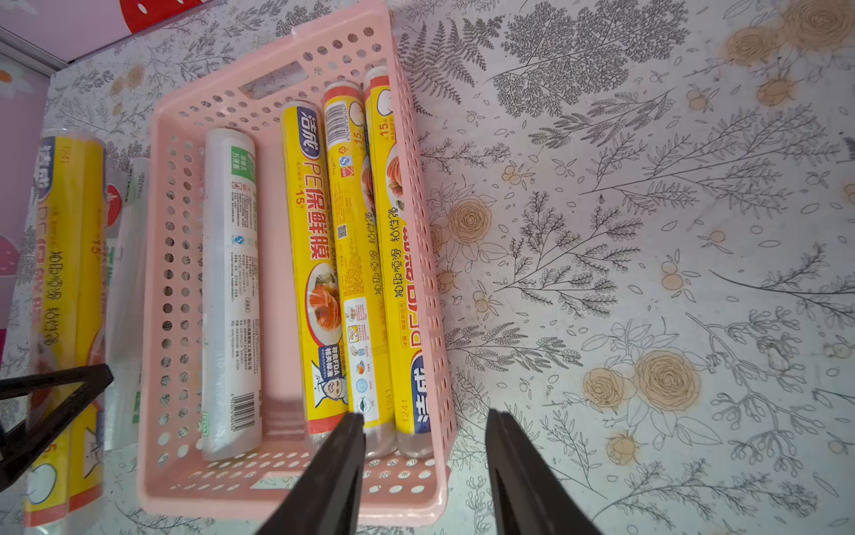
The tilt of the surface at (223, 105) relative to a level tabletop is 78°.
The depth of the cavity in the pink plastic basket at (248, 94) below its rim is 8.4 centimetres.
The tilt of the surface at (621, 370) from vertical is 90°.
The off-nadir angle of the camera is 18°.
